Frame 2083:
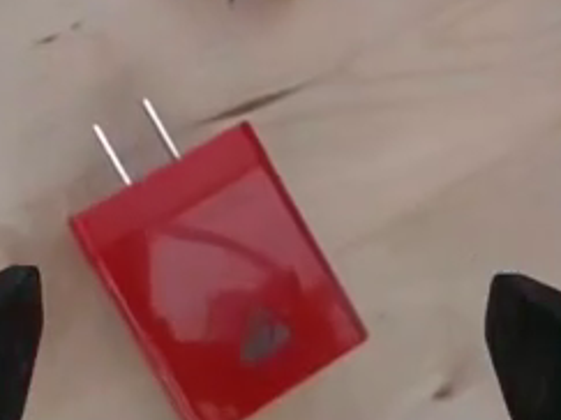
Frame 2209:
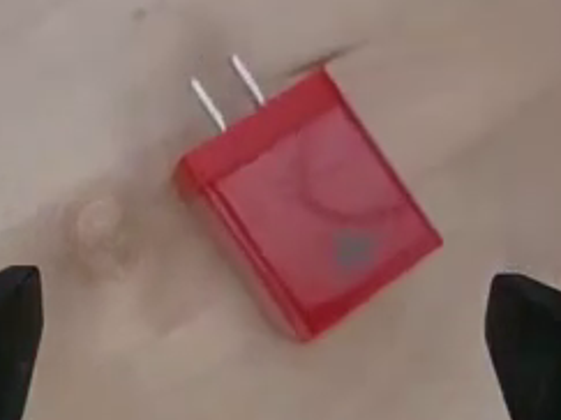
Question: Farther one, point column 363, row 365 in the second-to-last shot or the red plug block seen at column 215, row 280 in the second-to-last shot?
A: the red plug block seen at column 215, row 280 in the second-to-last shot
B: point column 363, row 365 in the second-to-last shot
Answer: B

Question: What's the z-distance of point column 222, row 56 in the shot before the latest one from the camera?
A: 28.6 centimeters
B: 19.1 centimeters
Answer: B

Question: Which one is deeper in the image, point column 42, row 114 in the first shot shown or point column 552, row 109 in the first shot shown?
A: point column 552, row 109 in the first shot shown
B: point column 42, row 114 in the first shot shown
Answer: A

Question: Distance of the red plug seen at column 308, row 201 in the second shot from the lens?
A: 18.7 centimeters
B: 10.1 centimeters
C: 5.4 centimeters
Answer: A

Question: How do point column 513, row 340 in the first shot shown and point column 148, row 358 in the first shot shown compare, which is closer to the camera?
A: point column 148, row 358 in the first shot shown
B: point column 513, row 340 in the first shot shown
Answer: B

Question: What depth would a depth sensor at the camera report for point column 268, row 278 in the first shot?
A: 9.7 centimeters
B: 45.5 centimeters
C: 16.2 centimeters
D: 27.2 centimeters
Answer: C

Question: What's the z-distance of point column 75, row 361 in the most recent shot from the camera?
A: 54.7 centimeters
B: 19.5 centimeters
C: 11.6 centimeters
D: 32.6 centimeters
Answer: B

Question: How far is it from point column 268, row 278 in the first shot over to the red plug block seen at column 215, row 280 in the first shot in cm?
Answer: 1.2 centimeters

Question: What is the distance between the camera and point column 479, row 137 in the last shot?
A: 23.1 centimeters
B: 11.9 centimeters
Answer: A

